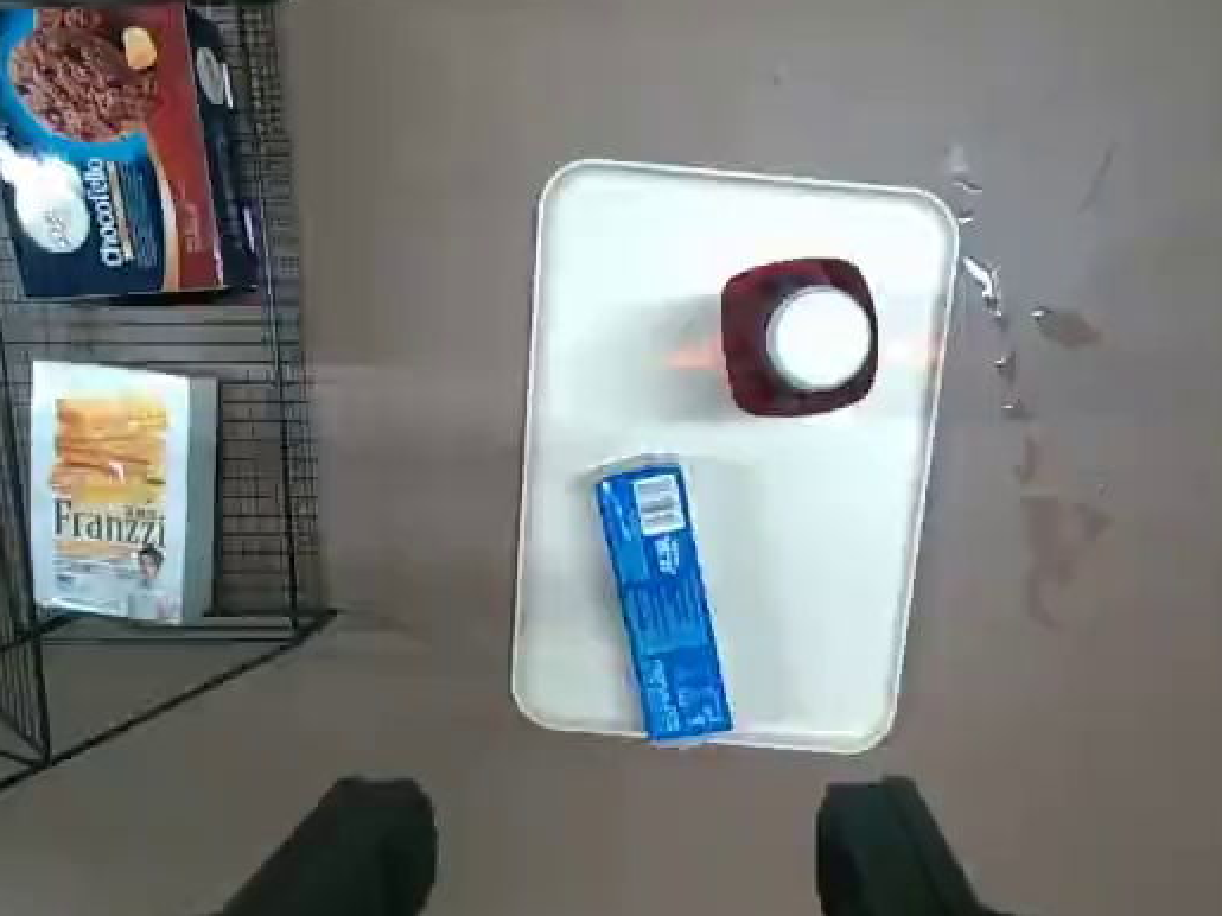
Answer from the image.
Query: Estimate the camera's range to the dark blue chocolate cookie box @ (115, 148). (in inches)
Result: Estimated at 20.1 inches.
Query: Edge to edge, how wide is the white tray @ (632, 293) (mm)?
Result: 271 millimeters, roughly.
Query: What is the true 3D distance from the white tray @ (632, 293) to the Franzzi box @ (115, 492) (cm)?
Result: Estimated: 34.5 centimeters.
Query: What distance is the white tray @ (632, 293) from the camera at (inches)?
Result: Roughly 23.2 inches from the viewpoint.
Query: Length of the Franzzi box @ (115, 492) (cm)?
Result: Somewhere around 15.7 centimeters.
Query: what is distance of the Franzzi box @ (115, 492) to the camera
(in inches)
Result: 22.2 inches, roughly.
